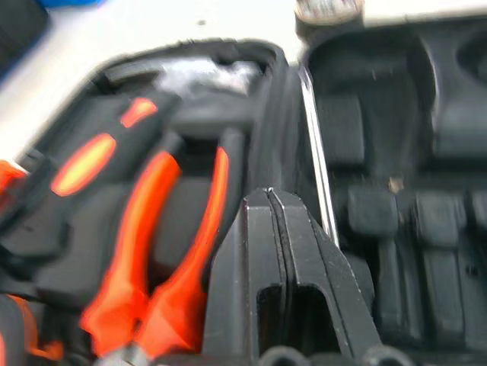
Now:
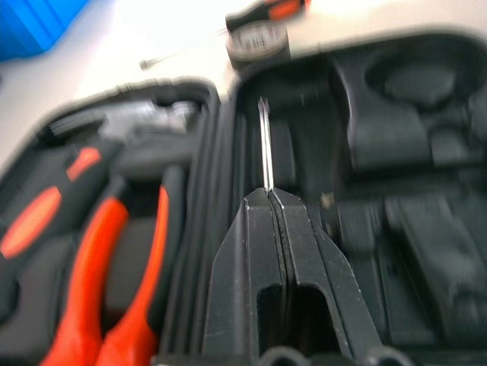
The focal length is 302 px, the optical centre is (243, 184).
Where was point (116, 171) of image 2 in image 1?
[170, 126]
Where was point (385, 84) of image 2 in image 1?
[478, 66]
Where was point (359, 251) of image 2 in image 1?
[438, 244]
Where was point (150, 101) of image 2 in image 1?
[209, 57]
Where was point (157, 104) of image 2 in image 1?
[217, 61]
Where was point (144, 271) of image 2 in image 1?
[195, 231]
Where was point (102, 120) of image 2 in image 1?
[159, 72]
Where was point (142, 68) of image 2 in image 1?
[198, 25]
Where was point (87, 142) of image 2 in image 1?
[142, 92]
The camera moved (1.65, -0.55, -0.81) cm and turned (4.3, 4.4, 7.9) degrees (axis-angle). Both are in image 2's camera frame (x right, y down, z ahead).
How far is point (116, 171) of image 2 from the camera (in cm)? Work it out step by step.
Same point in image 1: (170, 126)
Lens distortion: small
Corrected for the turn = (170, 126) rotated by (-4.3, -4.4, -7.9) degrees = (140, 160)
Parallax in x = 140 - 116 = 24 px
Pixels from centre = 140 - 243 = -103 px
Depth = (focal length * move right - pixels from centre * move ahead) / parallax = (302 * 1.65 - (-103) * (-0.81)) / 24 = (498.3 - 83.43) / 24 = 414.87 / 24 = 17.3 cm
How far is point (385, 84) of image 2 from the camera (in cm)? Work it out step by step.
Same point in image 1: (478, 66)
Lens distortion: too large to triangulate
Estimated depth ~ 16.5 cm
